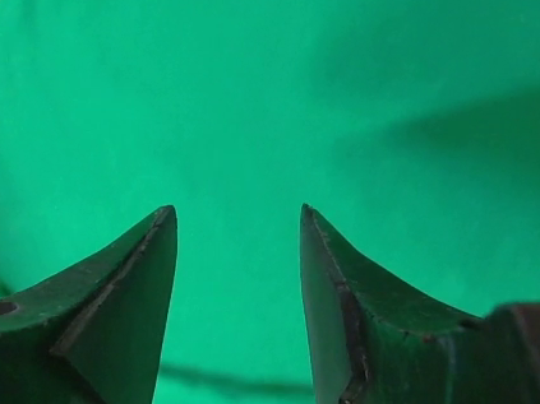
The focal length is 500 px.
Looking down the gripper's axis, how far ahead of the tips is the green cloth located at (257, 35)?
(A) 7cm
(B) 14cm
(A) 7cm

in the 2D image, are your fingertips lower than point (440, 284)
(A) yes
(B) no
(B) no

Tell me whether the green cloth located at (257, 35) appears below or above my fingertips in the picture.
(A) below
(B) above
(B) above

